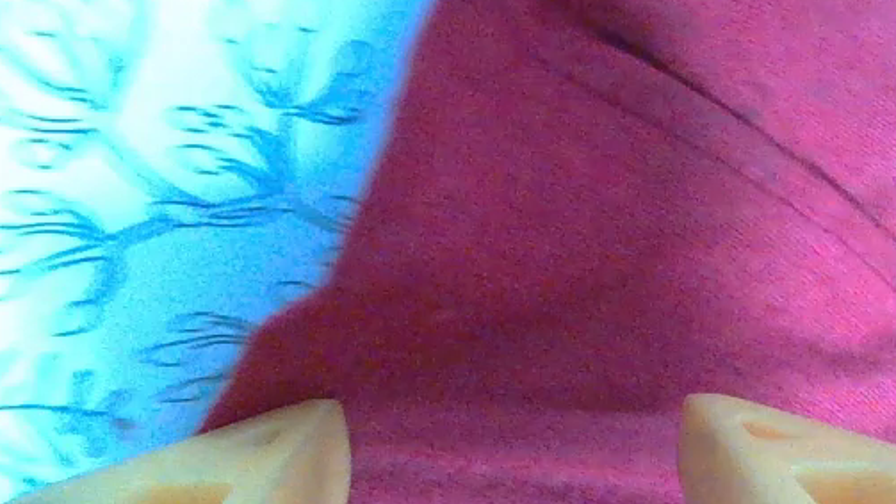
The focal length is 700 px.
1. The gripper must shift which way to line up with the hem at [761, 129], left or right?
Right.
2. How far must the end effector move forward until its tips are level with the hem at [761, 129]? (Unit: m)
0.028 meters.
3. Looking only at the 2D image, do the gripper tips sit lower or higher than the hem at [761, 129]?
Lower.
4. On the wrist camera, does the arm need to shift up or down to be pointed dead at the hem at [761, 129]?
Up.
